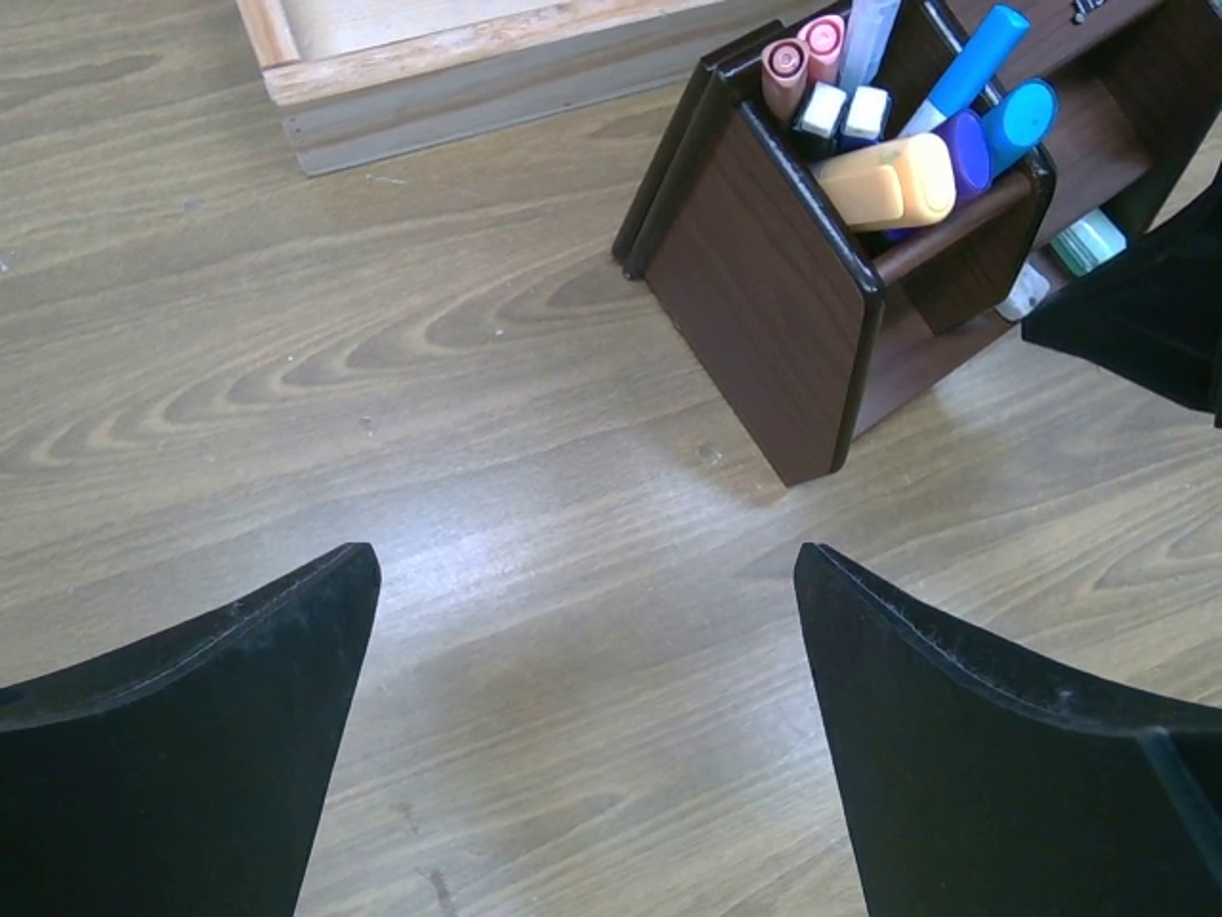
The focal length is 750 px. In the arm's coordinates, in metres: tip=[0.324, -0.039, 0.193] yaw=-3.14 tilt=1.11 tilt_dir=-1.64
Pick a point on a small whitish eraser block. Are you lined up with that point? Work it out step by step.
Small whitish eraser block: pixel (1033, 287)
Where the gripper would land if lowered vertically: (543, 606)
Error right in the picture ≈ 0.201 m
Error up in the picture ≈ 0.131 m
Picture right, in the arm's axes = (cos(yaw), sin(yaw)) = (cos(-3.14), sin(-3.14)) = (-1.000, -0.002)
Picture up, in the arm's axes = (-sin(yaw), cos(yaw)) = (0.002, -1.000)
Move = error right · picture right + error up · picture up = 0.201 · (-1.000, -0.002) + 0.131 · (0.002, -1.000) = (-0.201, -0.131) m
Target = tip + move = (0.324, -0.039) + (-0.201, -0.131) = (0.123, -0.170) m
Distance to move = √((-0.201)² + (-0.131)²) = 0.240 m
Lined up (within 0.02 m)? 0.240 ≥ 0.02, so no
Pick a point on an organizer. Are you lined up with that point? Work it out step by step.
Organizer: pixel (821, 325)
Where the gripper would land if lowered vertically: (543, 606)
Error right in the picture ≈ 0.085 m
Error up in the picture ≈ 0.086 m
Picture right, in the arm's axes = (cos(yaw), sin(yaw)) = (cos(-3.14), sin(-3.14)) = (-1.000, -0.002)
Picture up, in the arm's axes = (-sin(yaw), cos(yaw)) = (0.002, -1.000)
Move = error right · picture right + error up · picture up = 0.085 · (-1.000, -0.002) + 0.086 · (0.002, -1.000) = (-0.085, -0.086) m
Target = tip + move = (0.324, -0.039) + (-0.085, -0.086) = (0.239, -0.125) m
Distance to move = √((-0.085)² + (-0.086)²) = 0.121 m
Lined up (within 0.02 m)? 0.121 ≥ 0.02, so no
